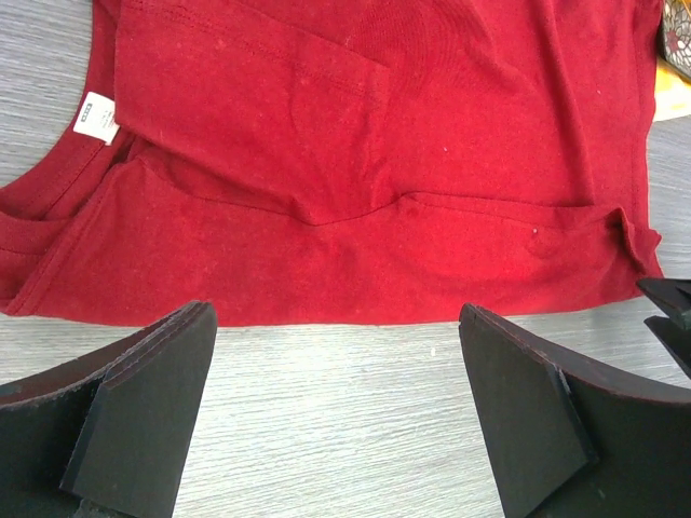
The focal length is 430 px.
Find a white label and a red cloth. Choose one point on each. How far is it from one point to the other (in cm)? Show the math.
White label: at (94, 123), depth: about 24.0 cm
Red cloth: at (335, 161), depth: about 31.3 cm
Gap in the image plane: about 13.6 cm
Depth gap = 31.3 - 24.0 = 7.3 cm
Total distance = sqrt(gap in the image plane^2 + depth gap^2) = sqrt(13.6^2 + 7.3^2) = 15.4 cm
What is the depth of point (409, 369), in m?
0.350
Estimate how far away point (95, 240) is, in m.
0.242
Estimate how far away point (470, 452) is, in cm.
37.9
